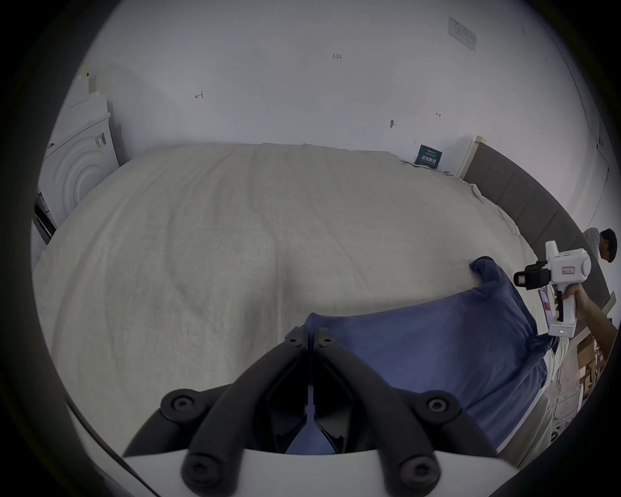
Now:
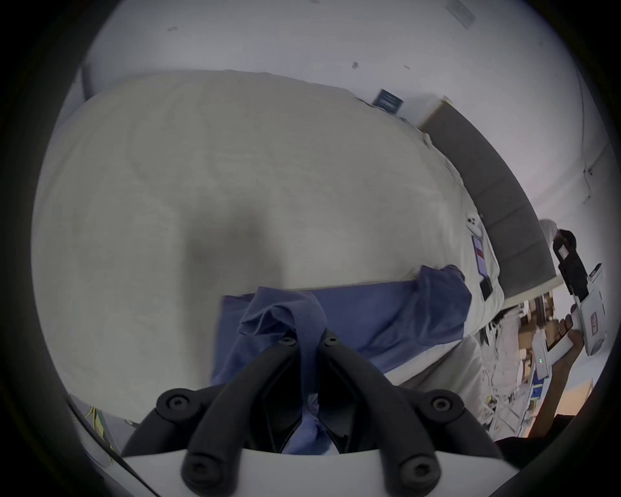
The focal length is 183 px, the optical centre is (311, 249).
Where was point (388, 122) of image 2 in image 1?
[439, 183]
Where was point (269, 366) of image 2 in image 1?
on the gripper
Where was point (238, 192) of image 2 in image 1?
hidden
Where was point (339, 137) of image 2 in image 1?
[409, 224]
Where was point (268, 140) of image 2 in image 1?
[339, 250]
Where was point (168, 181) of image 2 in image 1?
[222, 323]
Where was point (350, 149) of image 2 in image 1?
[425, 240]
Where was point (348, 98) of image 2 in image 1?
[395, 164]
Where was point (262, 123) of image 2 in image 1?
[325, 223]
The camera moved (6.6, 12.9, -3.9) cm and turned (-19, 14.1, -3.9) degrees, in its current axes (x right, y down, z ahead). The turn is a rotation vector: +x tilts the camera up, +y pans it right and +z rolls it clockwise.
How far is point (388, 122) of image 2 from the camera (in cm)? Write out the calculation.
In image 1: (439, 183)
Lens distortion: too large to triangulate
Estimated depth: about 69.7 cm
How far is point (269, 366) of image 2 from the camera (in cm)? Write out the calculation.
In image 1: it moves with the camera, so can't triangulate
Estimated depth: about 6.7 cm
